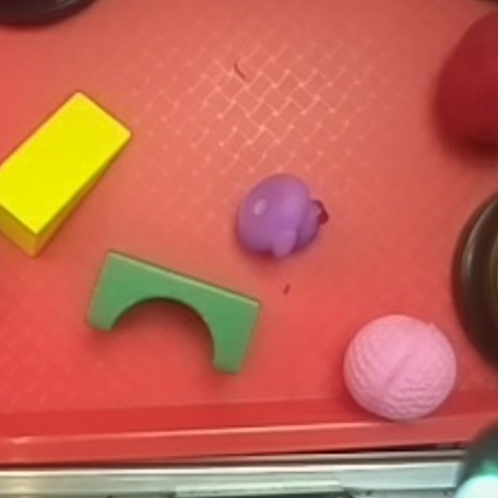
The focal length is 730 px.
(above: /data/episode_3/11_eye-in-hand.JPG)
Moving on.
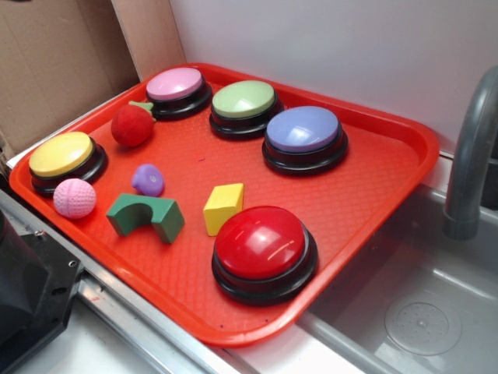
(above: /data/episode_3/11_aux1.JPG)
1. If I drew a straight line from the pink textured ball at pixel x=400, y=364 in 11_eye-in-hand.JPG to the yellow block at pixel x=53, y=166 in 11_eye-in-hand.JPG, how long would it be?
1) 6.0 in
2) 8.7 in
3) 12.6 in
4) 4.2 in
1) 6.0 in
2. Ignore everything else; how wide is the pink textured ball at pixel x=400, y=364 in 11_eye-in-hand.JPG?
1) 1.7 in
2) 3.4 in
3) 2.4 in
1) 1.7 in
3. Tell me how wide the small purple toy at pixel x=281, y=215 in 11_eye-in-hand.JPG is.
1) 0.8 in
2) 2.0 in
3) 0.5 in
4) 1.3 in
4) 1.3 in
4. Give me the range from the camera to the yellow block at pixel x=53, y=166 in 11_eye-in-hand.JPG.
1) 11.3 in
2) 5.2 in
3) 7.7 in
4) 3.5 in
1) 11.3 in
